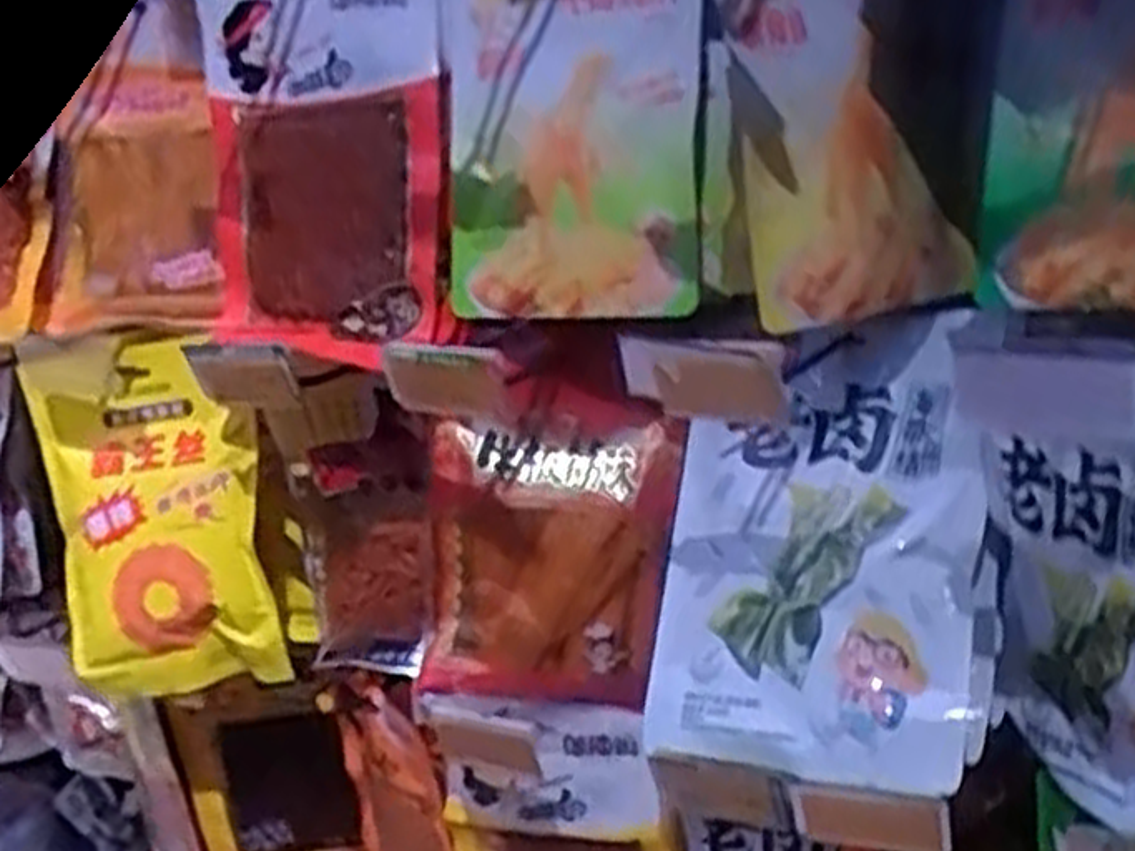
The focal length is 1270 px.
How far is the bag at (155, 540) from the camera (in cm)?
94.1
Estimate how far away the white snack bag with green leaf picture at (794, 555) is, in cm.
77.0
